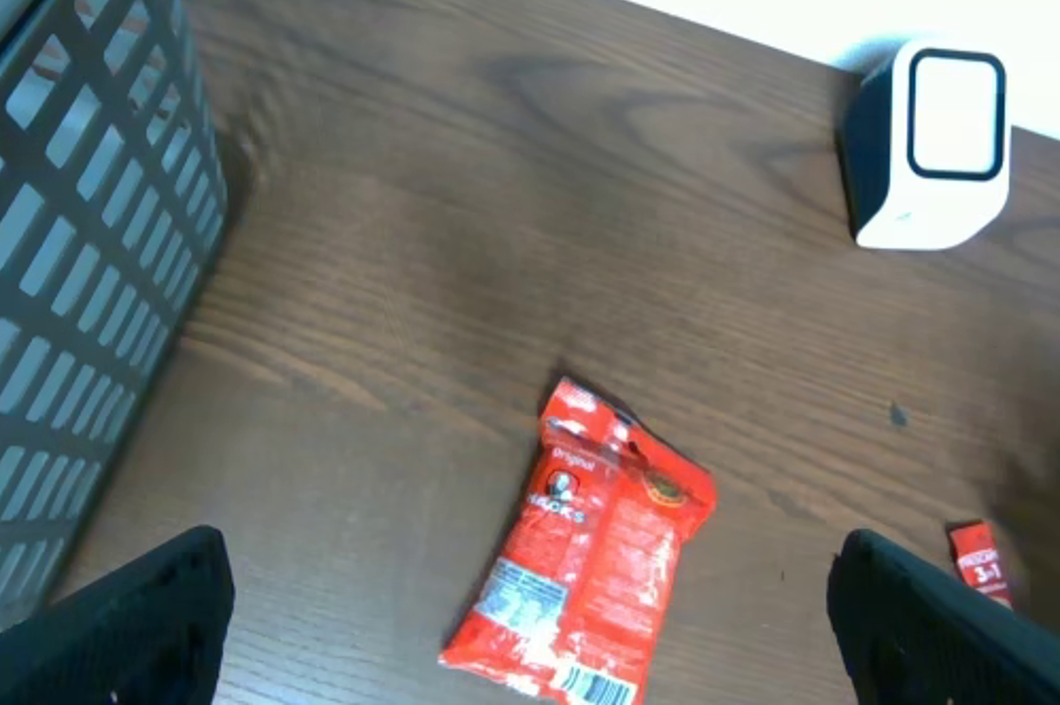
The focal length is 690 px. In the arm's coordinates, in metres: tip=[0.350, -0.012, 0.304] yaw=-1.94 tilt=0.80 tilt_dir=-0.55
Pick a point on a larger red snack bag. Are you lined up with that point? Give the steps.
Larger red snack bag: pixel (555, 638)
Where the gripper would land if lowered vertically: (421, 560)
Error right in the image: about 0.069 m
Error up in the image: about -0.038 m
Image right, in the arm's axes = (cos(yaw), sin(yaw)) = (cos(-1.94), sin(-1.94)) = (-0.361, -0.933)
Image up, in the arm's axes = (-sin(yaw), cos(yaw)) = (0.933, -0.361)
Move = error right * image right + error up * image up = 0.069 * (-0.361, -0.933) + (-0.038) * (0.933, -0.361) = (-0.060, -0.051) m
Target = tip + move = (0.350, -0.012) + (-0.060, -0.051) = (0.290, -0.063) m
Distance to move = sqrt((-0.060)^2 + (-0.051)^2) = 0.079 m
Lined up (within 0.02 m)? 0.079 >= 0.02, so no
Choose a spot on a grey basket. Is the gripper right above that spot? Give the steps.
Grey basket: pixel (37, 194)
Where the gripper would land if lowered vertically: (421, 560)
Error right in the image: about -0.127 m
Error up in the image: about 0.102 m
Image right, in the arm's axes = (cos(yaw), sin(yaw)) = (cos(-1.94), sin(-1.94)) = (-0.361, -0.933)
Image up, in the arm's axes = (-sin(yaw), cos(yaw)) = (0.933, -0.361)
Move = error right * image right + error up * image up = -0.127 * (-0.361, -0.933) + 0.102 * (0.933, -0.361) = (0.141, 0.082) m
Target = tip + move = (0.350, -0.012) + (0.141, 0.082) = (0.491, 0.070) m
Distance to move = sqrt(0.141^2 + 0.082^2) = 0.163 m
Lined up (within 0.02 m)? 0.163 >= 0.02, so no
